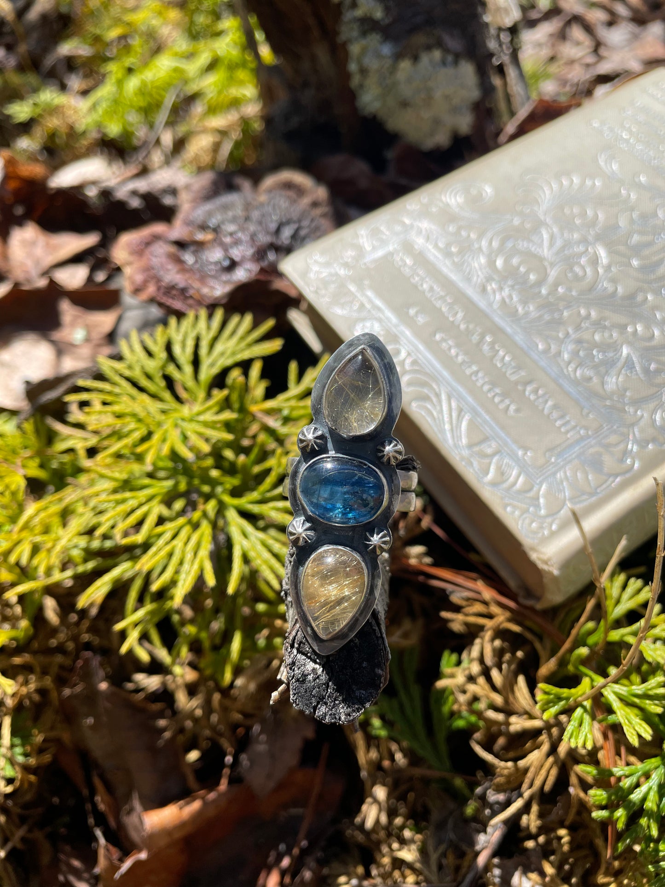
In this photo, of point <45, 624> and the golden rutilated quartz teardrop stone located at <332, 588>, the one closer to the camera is the golden rutilated quartz teardrop stone located at <332, 588>.
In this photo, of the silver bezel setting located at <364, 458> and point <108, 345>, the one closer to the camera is the silver bezel setting located at <364, 458>.
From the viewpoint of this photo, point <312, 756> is 7.3 inches away.
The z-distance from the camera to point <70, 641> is 7.5 inches.
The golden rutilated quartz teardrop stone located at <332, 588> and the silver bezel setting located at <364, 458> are 0.8 inches apart.
